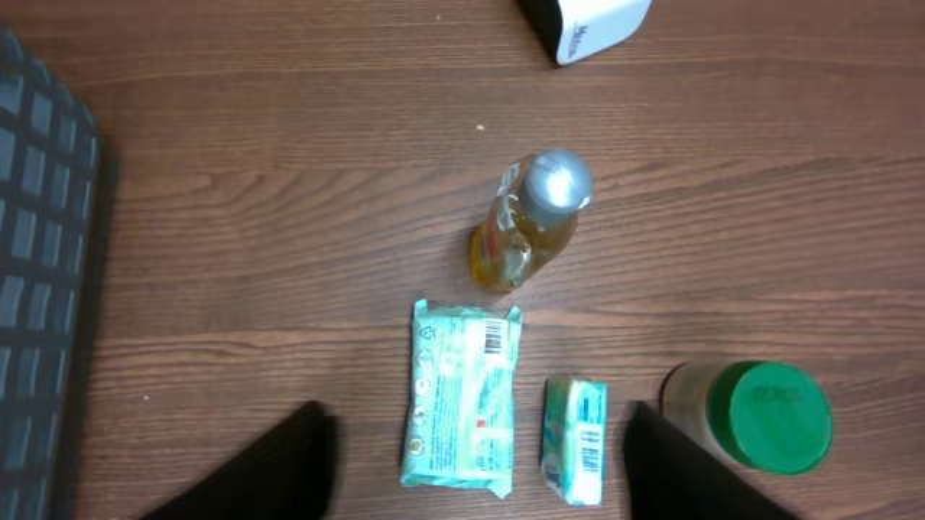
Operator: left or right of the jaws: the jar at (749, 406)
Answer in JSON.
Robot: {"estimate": "right"}
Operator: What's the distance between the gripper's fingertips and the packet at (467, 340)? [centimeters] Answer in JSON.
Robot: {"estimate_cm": 23.3}
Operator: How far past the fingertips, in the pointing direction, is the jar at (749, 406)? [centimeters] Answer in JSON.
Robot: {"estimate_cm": 14.1}
